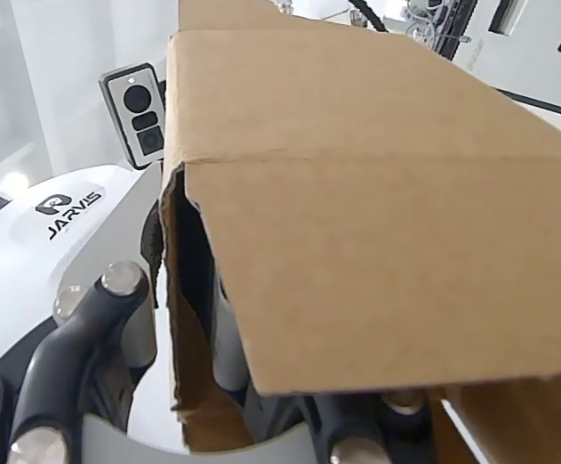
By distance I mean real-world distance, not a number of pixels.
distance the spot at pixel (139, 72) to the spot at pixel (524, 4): 33.4 inches
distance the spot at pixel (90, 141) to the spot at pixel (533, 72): 162.6 inches
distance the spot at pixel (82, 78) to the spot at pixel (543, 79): 153.8 inches
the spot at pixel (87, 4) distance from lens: 136.0 inches
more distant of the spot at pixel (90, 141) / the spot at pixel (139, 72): The spot at pixel (90, 141)
